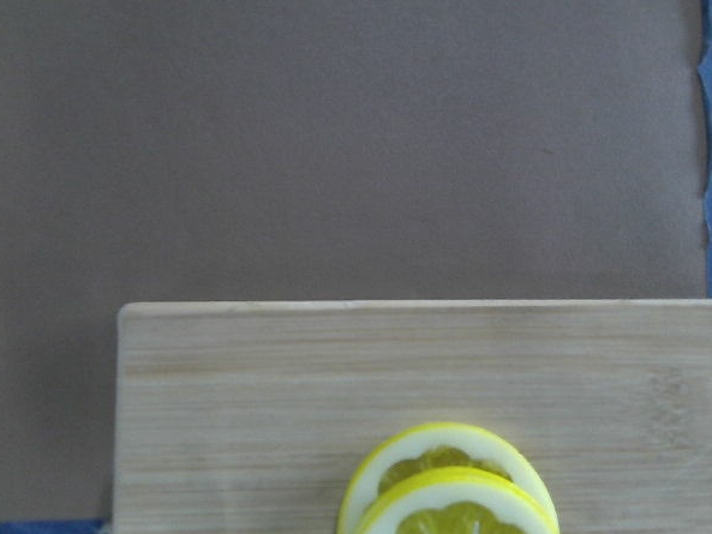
How far is the point at (190, 64) from where the picture was taken? Answer in a sentence.
In camera coordinates, the point at (190, 64) has a depth of 17.7 cm.
Need depth of the point at (313, 339) from the camera. Answer in a sentence.
From the lens, the point at (313, 339) is about 15.7 cm away.
For this image, determine the depth of the point at (698, 233). Answer in a sentence.
Relative to the camera, the point at (698, 233) sits at a depth of 18.1 cm.
How far off is the point at (6, 130) from whoever took this picture? Answer in a sentence.
The distance from the camera to the point at (6, 130) is 17.3 cm.
Which is farther out, the point at (572, 57) or the point at (628, 453)? Answer in a sentence.
As for the point at (572, 57) and the point at (628, 453), the farther away is the point at (572, 57).
Judge whether the point at (329, 418) lies more than 36 cm away from the camera.
no
